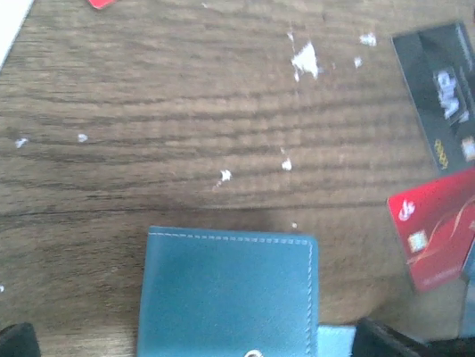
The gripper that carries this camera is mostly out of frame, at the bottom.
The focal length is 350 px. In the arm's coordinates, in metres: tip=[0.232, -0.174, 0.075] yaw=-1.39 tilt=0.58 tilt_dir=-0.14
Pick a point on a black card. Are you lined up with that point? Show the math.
Black card: pixel (436, 58)
Where the gripper would land: (172, 315)
Offset right in the picture ≈ 0.157 m
Offset up in the picture ≈ 0.136 m
Picture right, in the arm's axes = (cos(yaw), sin(yaw)) = (cos(-1.39), sin(-1.39)) = (0.180, -0.984)
Picture up, in the arm's axes = (-sin(yaw), cos(yaw)) = (0.984, 0.180)
Move = offset right · picture right + offset up · picture up = 0.157 · (0.180, -0.984) + 0.136 · (0.984, 0.180) = (0.162, -0.130) m
Goal = tip + move = (0.232, -0.174) + (0.162, -0.130) = (0.394, -0.304) m
Distance to move = √(0.162² + (-0.130)²) = 0.208 m
Lined up (within 0.02 m)? 0.208 ≥ 0.02, so no
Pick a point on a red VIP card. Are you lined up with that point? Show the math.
Red VIP card: pixel (434, 212)
Where the gripper would land: (172, 315)
Offset right in the picture ≈ 0.149 m
Offset up in the picture ≈ 0.046 m
Picture right, in the arm's axes = (cos(yaw), sin(yaw)) = (cos(-1.39), sin(-1.39)) = (0.180, -0.984)
Picture up, in the arm's axes = (-sin(yaw), cos(yaw)) = (0.984, 0.180)
Move = offset right · picture right + offset up · picture up = 0.149 · (0.180, -0.984) + 0.046 · (0.984, 0.180) = (0.072, -0.138) m
Goal = tip + move = (0.232, -0.174) + (0.072, -0.138) = (0.304, -0.312) m
Distance to move = √(0.072² + (-0.138)²) = 0.156 m
Lined up (within 0.02 m)? 0.156 ≥ 0.02, so no
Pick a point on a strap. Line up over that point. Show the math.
Strap: pixel (335, 339)
Where the gripper would land: (172, 315)
Offset right in the picture ≈ 0.084 m
Offset up in the picture ≈ -0.018 m
Picture right, in the arm's axes = (cos(yaw), sin(yaw)) = (cos(-1.39), sin(-1.39)) = (0.180, -0.984)
Picture up, in the arm's axes = (-sin(yaw), cos(yaw)) = (0.984, 0.180)
Move = offset right · picture right + offset up · picture up = 0.084 · (0.180, -0.984) + (-0.018) · (0.984, 0.180) = (-0.003, -0.086) m
Goal = tip + move = (0.232, -0.174) + (-0.003, -0.086) = (0.229, -0.260) m
Distance to move = √((-0.003)² + (-0.086)²) = 0.086 m
Lined up before the move (within 0.02 m)? 0.086 ≥ 0.02, so no
